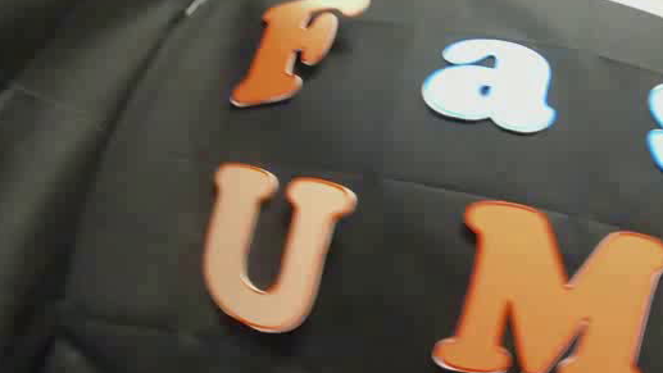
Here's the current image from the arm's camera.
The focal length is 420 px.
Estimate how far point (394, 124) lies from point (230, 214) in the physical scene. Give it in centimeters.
37.6
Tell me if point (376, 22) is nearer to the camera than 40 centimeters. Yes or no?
no
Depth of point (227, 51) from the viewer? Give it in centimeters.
97.1
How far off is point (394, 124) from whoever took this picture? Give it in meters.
0.773
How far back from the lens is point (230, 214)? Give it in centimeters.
82.5
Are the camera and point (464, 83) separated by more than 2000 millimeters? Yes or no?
no
